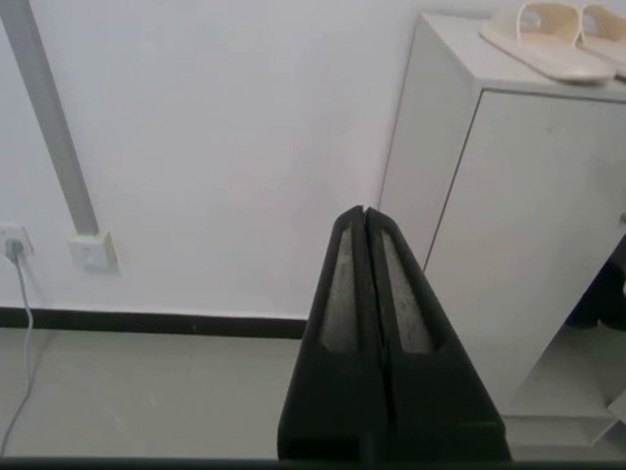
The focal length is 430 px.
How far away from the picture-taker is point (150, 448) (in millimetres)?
871

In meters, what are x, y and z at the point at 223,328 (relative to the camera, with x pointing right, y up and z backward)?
(-0.215, -0.225, -1.027)

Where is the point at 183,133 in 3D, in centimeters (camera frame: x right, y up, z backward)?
(-22.9, 17.9, -75.8)

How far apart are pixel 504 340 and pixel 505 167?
1.177 feet

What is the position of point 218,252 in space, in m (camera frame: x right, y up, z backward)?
(-0.201, -0.037, -0.911)

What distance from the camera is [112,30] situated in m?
0.664

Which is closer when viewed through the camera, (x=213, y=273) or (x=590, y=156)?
(x=590, y=156)

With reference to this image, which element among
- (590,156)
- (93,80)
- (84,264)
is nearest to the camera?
(590,156)

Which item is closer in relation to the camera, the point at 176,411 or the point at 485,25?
the point at 485,25

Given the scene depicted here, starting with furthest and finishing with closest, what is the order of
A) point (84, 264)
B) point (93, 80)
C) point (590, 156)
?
point (84, 264) > point (93, 80) > point (590, 156)

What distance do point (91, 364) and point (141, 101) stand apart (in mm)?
622

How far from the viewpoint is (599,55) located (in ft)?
1.573

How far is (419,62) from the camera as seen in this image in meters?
0.629

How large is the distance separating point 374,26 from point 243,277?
571 mm

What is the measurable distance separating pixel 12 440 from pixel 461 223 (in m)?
0.965

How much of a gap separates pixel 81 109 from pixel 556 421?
123.6 cm

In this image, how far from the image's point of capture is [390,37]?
0.679 metres

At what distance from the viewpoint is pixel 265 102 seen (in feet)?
2.403

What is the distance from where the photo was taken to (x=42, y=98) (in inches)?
27.66

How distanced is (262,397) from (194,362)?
0.183 metres

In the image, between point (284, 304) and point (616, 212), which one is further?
point (284, 304)

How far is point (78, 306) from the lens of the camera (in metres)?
0.985

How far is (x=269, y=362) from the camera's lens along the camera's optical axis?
1.026 meters
